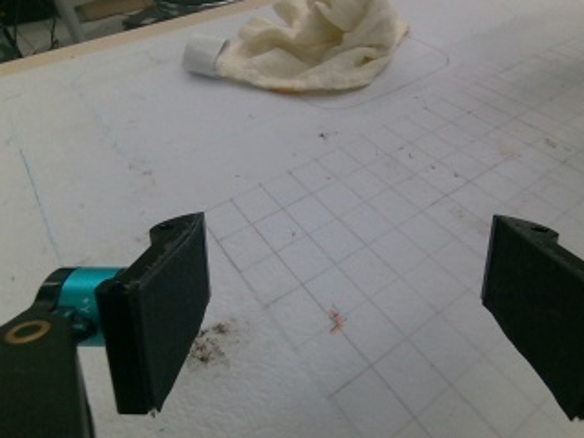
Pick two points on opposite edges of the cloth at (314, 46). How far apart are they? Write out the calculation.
Actual size ~ 17.4 cm
Opposite edges: (187, 46), (396, 46)
Apparent size = 396 - 187 = 209 px
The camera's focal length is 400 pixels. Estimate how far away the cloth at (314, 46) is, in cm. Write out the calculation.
Depth = focal length * actual size / apparent size = 400 * 17.4 / 209 = 33.3 cm
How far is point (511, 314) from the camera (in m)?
0.090
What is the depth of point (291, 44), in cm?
31.7
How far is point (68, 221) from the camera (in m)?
0.215
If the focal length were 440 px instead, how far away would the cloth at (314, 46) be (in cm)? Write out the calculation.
Depth = focal length * actual size / apparent size = 440 * 17.4 / 209 = 36.6 cm
